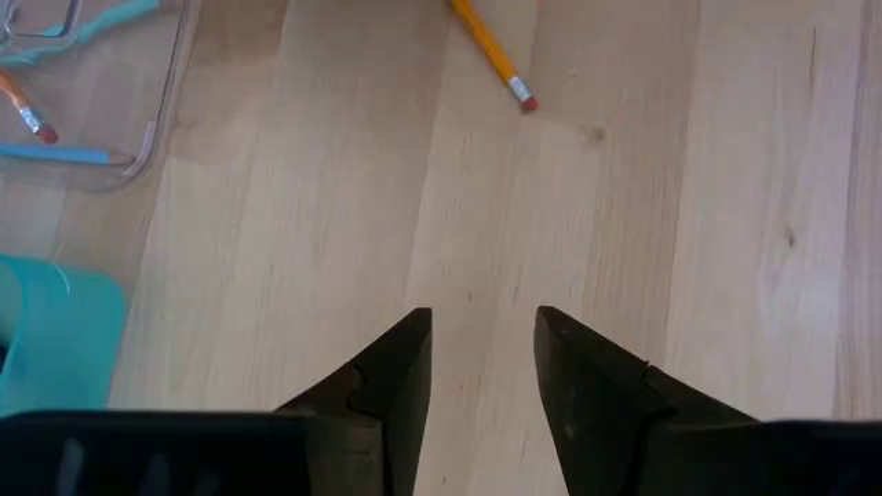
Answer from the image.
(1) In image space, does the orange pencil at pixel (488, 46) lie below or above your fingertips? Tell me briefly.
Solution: The orange pencil at pixel (488, 46) appears above the fingertips in the image.
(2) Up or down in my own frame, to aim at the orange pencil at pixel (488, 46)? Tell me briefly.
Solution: Up, toward the orange pencil at pixel (488, 46).
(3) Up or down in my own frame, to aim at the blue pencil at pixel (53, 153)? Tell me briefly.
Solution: Up, toward the blue pencil at pixel (53, 153).
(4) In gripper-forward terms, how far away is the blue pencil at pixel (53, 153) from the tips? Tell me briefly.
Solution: Approx. 14.0 cm.
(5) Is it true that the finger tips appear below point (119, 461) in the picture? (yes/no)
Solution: No.
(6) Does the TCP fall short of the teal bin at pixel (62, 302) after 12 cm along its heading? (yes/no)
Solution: No.
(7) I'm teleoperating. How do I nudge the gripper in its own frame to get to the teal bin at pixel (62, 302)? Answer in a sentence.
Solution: Shift 17.1 cm to the left, 2.7 cm down and 7.0 cm forward.
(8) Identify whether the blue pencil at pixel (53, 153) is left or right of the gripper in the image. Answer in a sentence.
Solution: The answer is left.
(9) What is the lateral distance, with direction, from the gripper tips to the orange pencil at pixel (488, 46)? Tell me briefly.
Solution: Best guess: 1.3 cm to the right.
